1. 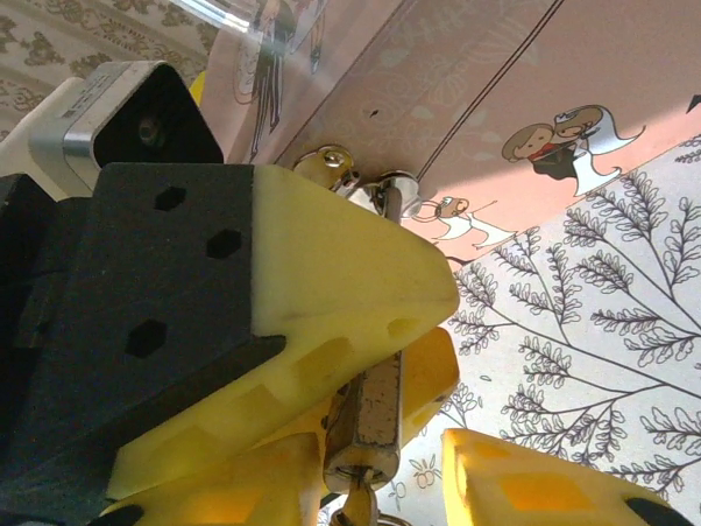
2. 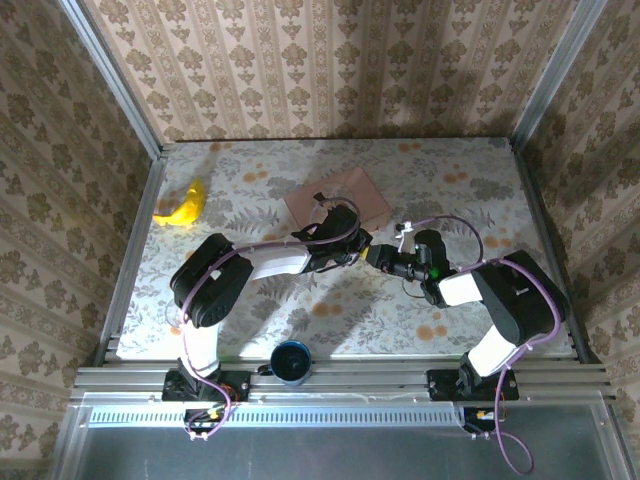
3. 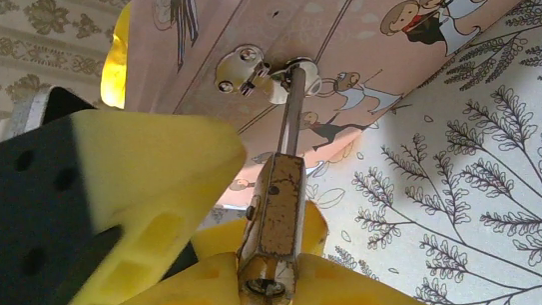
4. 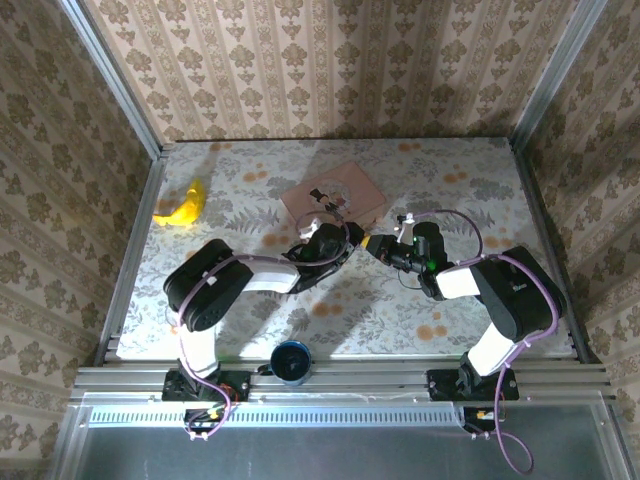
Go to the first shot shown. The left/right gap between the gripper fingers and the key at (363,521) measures 0.3 centimeters left.
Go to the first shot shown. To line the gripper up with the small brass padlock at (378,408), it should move 0.1 centimeters left and 2.0 centimeters up.
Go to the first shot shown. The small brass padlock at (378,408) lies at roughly 7.5 centimeters from the camera.
